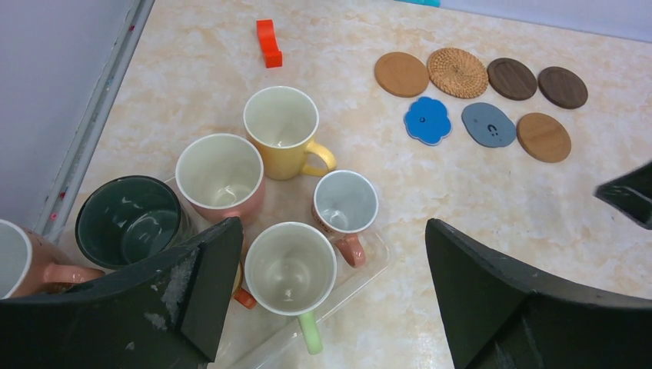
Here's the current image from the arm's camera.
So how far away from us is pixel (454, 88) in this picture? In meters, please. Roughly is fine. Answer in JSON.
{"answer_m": 0.54}
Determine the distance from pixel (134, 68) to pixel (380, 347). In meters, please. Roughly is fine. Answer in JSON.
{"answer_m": 0.50}
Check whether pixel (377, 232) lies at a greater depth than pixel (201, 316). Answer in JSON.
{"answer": true}
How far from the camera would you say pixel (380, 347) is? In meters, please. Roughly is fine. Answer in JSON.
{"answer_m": 0.37}
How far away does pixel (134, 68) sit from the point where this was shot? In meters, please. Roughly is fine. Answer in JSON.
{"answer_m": 0.47}
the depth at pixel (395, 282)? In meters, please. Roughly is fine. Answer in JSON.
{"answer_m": 0.40}
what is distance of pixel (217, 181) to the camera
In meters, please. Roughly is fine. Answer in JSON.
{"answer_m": 0.40}
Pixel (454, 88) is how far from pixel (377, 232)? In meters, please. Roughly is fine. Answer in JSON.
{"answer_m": 0.28}
